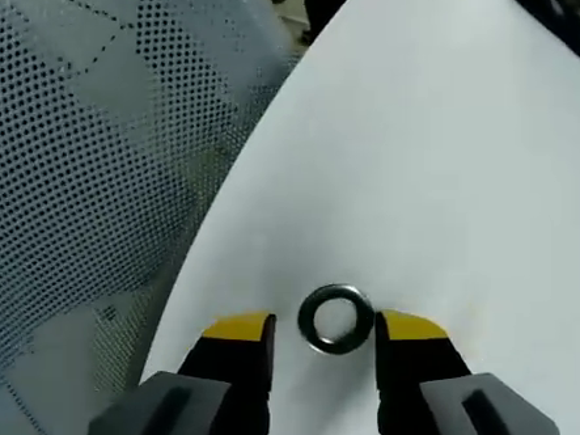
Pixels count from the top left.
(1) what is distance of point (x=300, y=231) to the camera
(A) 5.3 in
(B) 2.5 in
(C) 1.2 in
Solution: A
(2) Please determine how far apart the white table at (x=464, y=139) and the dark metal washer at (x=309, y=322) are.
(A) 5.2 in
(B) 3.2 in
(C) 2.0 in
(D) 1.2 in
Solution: A
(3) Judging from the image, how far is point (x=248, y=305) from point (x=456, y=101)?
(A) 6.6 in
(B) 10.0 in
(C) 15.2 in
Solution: A
